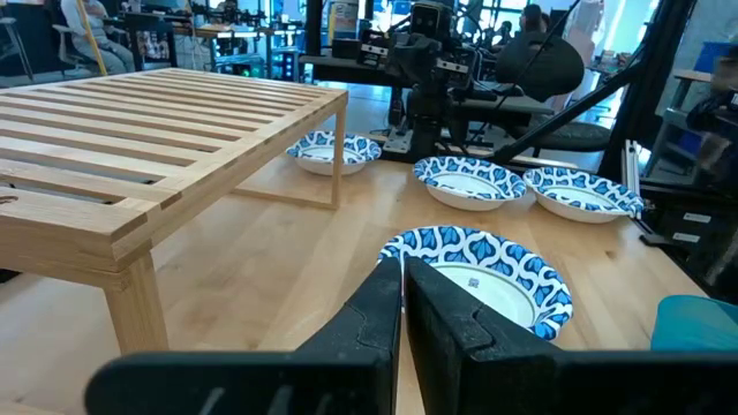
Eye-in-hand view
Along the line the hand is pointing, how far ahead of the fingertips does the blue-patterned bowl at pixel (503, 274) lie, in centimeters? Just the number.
26.3

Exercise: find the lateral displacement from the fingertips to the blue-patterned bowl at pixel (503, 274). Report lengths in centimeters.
13.2 to the right

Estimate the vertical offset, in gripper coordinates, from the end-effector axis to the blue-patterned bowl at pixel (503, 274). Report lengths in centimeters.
14.9 down

